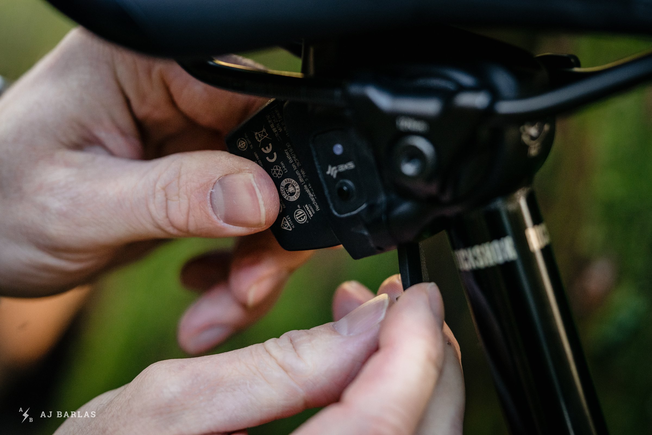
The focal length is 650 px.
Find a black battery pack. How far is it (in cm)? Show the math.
Pixel: (286, 178)
Edge pixels: (253, 115), (316, 248)
Span in the image = √((316 − 253)² + (248 − 115)²) = 147 px
Physical span ≈ 3.8 cm
Distance = focal length × physical span / span in the image = 650 × 3.8 / 147 = 16.8 cm
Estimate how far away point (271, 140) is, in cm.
16.6
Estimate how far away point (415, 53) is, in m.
0.127
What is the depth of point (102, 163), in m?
0.196
